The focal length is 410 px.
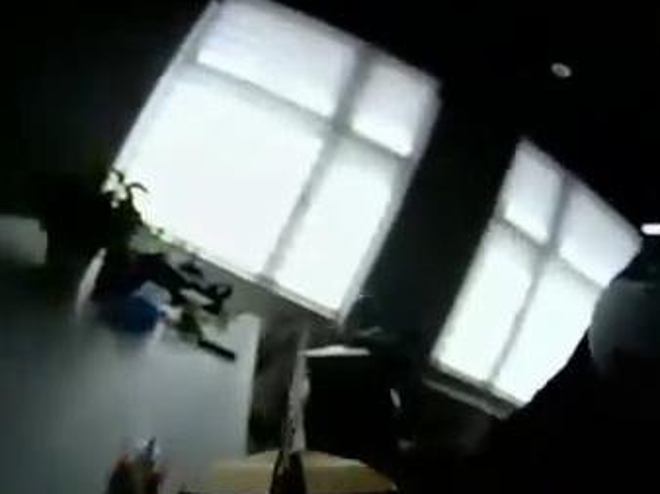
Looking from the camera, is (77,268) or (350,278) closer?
(77,268)

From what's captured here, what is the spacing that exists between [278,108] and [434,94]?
1.06m

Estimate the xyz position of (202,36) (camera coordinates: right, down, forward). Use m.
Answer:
(-0.778, -1.383, 2.349)

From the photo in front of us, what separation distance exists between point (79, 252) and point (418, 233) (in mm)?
2069

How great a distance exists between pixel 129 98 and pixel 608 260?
3.78m

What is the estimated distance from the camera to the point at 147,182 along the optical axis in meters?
2.29

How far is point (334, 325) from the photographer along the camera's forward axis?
2.48 meters

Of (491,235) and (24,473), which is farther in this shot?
(491,235)

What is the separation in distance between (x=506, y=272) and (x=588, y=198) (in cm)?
105.3

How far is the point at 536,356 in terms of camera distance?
9.209ft

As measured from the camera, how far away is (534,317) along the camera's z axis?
2.79m

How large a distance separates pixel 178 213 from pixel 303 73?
1.18 metres

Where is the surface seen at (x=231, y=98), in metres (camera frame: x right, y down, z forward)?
(-0.582, -0.922, 2.393)

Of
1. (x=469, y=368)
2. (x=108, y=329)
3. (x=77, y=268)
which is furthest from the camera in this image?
(x=469, y=368)

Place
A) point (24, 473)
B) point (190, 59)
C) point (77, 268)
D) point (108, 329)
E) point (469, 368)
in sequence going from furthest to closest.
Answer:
1. point (469, 368)
2. point (190, 59)
3. point (77, 268)
4. point (108, 329)
5. point (24, 473)

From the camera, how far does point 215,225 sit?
93.29 inches

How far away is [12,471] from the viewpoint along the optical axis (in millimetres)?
284

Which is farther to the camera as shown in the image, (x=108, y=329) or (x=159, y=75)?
(x=159, y=75)

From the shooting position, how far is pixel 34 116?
75.07 inches

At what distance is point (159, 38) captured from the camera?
7.298 ft

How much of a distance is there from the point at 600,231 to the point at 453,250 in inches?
58.45

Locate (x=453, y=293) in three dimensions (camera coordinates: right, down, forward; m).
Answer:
(0.823, 0.297, 2.649)

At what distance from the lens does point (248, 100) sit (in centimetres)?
241.3
